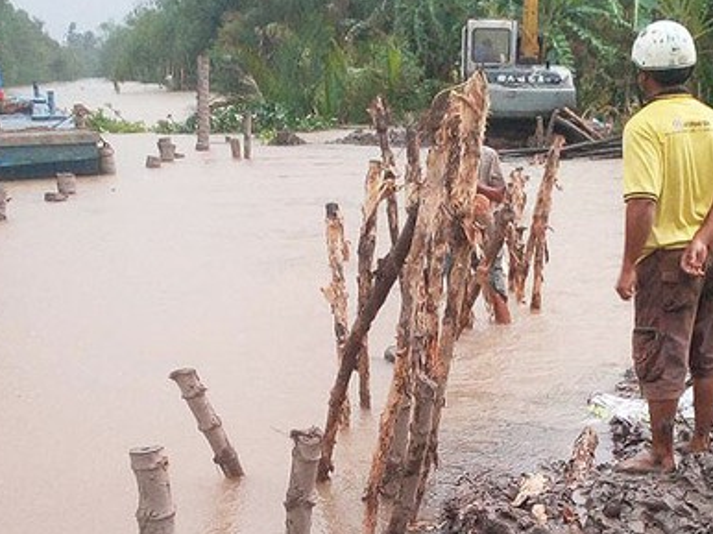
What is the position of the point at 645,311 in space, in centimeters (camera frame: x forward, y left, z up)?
(383, -103, -16)

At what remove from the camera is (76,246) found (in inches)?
439

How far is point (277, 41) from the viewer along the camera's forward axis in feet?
113

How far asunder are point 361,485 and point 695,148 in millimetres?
1910

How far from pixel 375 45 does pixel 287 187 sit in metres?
11.6

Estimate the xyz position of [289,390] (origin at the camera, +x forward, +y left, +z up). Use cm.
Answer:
(598, 37, -67)

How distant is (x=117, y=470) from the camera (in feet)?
15.9

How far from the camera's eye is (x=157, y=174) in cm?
1829

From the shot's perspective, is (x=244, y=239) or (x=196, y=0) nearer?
(x=244, y=239)

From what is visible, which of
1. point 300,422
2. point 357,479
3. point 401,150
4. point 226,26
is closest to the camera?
point 357,479

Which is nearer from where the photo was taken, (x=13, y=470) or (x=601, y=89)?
(x=13, y=470)

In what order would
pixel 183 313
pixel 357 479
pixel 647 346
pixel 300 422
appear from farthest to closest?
pixel 183 313, pixel 300 422, pixel 357 479, pixel 647 346

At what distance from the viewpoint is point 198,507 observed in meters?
4.40

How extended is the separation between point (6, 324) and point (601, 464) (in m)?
5.00

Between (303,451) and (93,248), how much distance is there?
837 centimetres

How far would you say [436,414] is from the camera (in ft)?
12.1

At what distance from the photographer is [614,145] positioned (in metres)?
18.6

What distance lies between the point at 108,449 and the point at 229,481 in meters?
0.80

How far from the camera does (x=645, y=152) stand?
11.8 feet

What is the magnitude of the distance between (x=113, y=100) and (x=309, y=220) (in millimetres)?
43804

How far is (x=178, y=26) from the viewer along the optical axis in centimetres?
4740

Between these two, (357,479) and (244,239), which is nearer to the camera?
(357,479)

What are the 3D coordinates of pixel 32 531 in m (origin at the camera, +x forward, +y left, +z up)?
(4.25, 1.23, -1.00)
